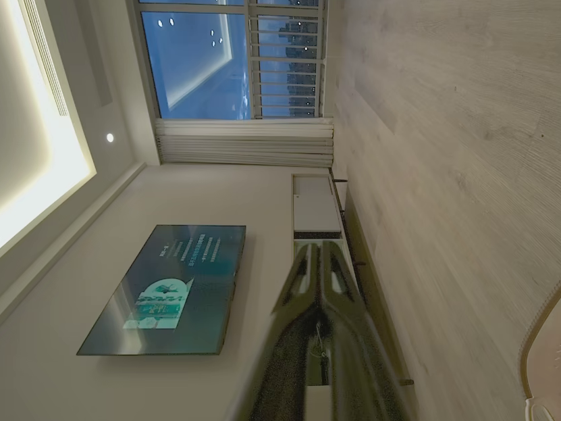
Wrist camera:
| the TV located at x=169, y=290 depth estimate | 7.0 feet. |
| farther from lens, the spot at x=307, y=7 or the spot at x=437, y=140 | The spot at x=307, y=7. |
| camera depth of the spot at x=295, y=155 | 12.7 feet. |
